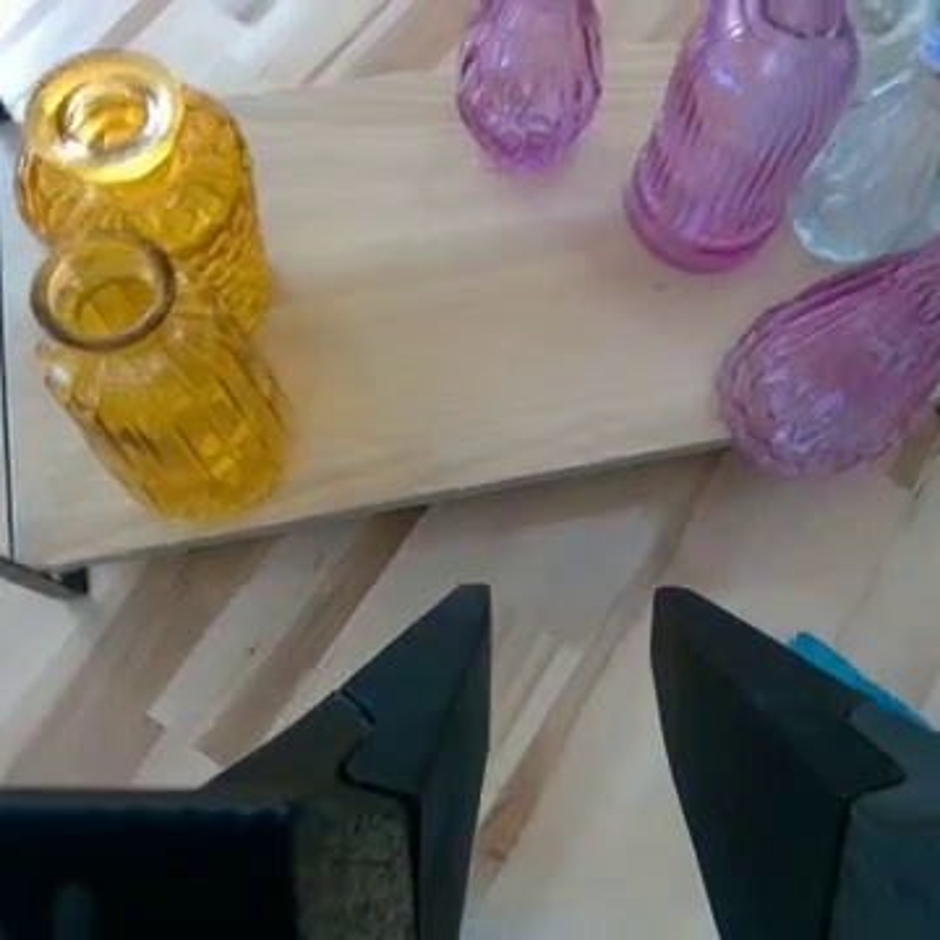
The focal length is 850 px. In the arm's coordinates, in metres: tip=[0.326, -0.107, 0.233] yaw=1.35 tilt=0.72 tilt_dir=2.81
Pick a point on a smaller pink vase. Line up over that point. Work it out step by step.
Smaller pink vase: at (528, 95)
Where the gripper would land: (477, 744)
Gap right in the image ~ 0.010 m
Gap up in the image ~ 0.222 m
Image right, in the arm's axes = (cos(yaw), sin(yaw)) = (cos(1.35), sin(1.35)) = (0.219, 0.976)
Image up, in the arm's axes = (-sin(yaw), cos(yaw)) = (-0.976, 0.219)
Move = gap right * image right + gap up * image up = 0.010 * (0.219, 0.976) + 0.222 * (-0.976, 0.219) = (-0.214, 0.058) m
Goal = tip + move = (0.326, -0.107) + (-0.214, 0.058) = (0.112, -0.049) m
Distance to move = sqrt((-0.214)**2 + 0.058**2) = 0.222 m
Already lined up (within 0.02 m)? 0.222 >= 0.02, so no
